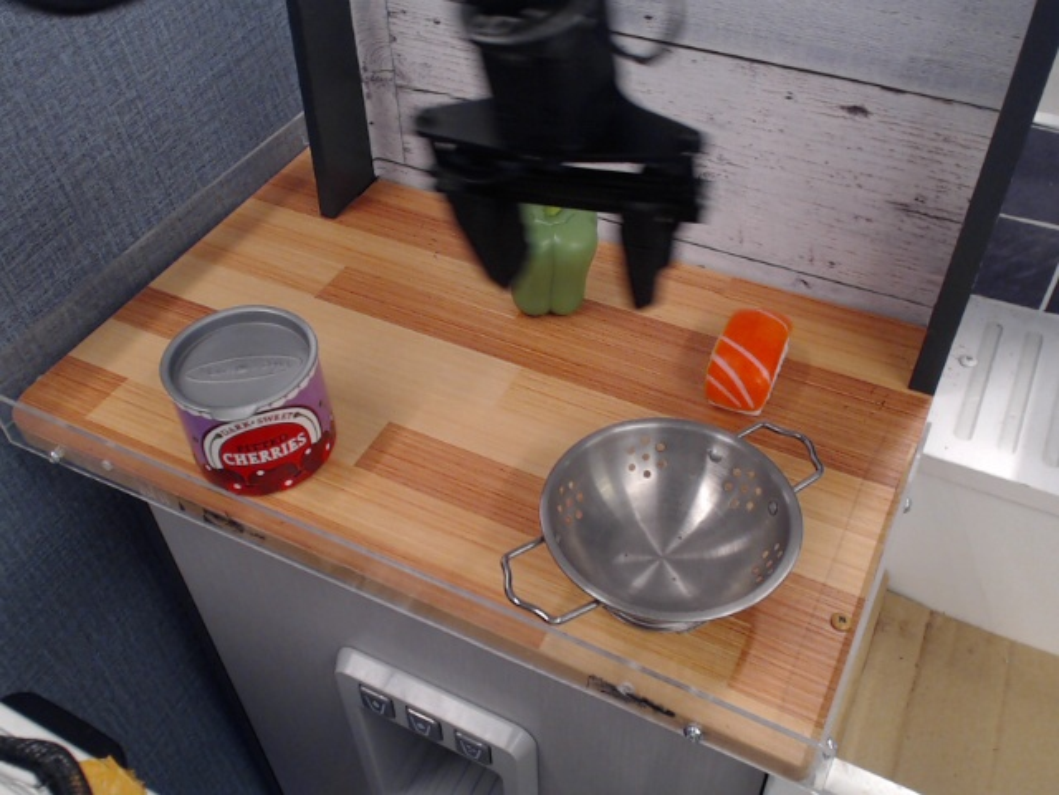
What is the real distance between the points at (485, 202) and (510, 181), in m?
0.015
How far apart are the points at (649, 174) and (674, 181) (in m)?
0.011
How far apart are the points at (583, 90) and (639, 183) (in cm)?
3.4
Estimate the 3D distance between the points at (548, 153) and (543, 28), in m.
0.046
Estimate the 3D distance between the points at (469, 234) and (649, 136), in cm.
7.8
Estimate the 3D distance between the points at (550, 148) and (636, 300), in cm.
6.7
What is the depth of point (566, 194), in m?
0.343
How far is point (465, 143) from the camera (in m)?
0.336
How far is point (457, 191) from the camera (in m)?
0.347
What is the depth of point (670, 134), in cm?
31.7
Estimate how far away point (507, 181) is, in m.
0.349
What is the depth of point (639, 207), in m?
0.323
